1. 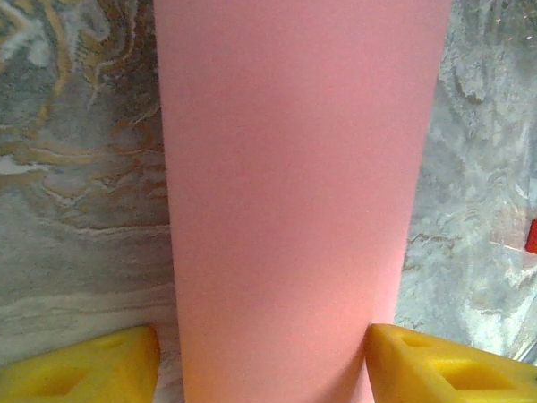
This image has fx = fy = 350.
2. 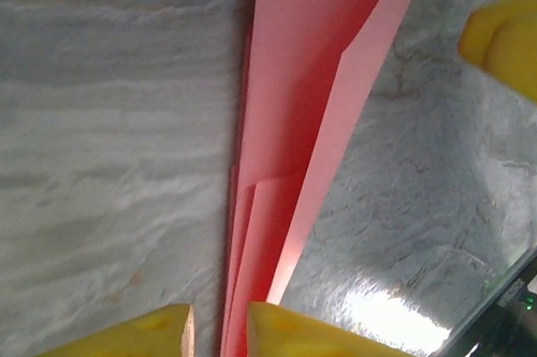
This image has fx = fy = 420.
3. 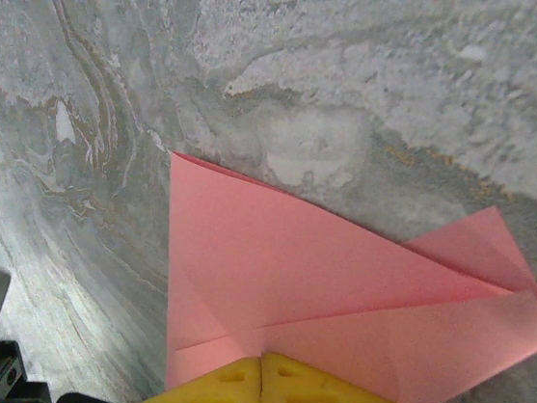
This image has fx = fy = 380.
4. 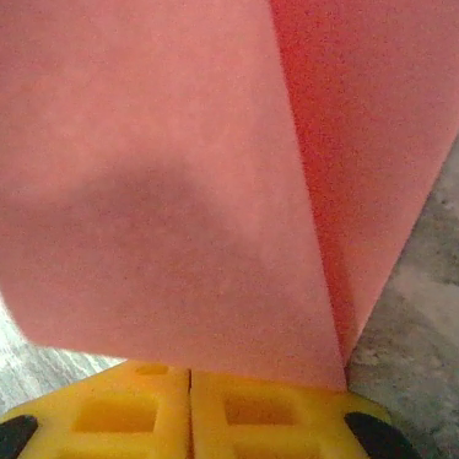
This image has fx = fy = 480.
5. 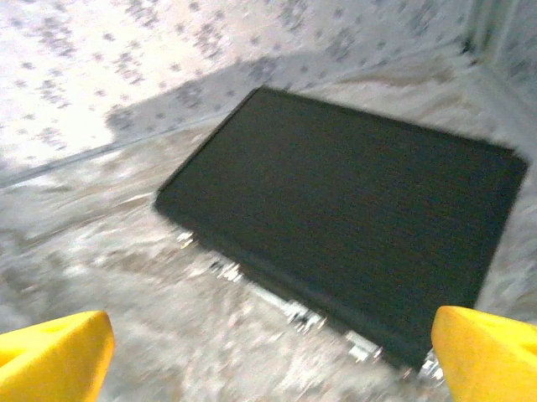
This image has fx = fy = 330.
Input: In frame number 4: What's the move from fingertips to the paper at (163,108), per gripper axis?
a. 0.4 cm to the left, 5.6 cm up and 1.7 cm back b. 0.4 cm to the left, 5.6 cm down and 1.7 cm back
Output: a. 0.4 cm to the left, 5.6 cm up and 1.7 cm back
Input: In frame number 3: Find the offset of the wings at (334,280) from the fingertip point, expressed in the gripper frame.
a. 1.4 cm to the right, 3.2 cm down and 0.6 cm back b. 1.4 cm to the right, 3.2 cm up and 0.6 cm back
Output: b. 1.4 cm to the right, 3.2 cm up and 0.6 cm back
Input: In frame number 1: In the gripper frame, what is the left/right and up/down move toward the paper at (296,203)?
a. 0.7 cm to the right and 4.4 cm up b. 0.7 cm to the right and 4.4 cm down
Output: a. 0.7 cm to the right and 4.4 cm up
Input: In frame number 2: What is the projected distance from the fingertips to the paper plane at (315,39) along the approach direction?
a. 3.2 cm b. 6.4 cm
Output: b. 6.4 cm
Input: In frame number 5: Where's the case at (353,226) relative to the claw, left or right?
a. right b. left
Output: a. right
